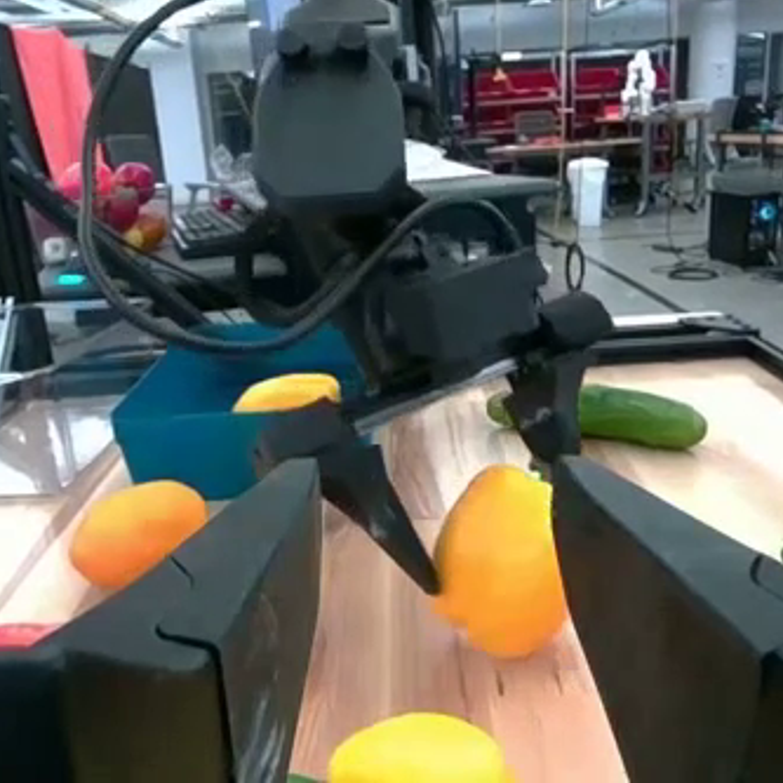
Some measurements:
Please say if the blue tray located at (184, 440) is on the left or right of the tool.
Left, I think.

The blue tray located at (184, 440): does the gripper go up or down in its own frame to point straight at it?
Shift down.

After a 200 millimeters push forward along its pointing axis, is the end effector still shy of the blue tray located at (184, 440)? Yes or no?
yes

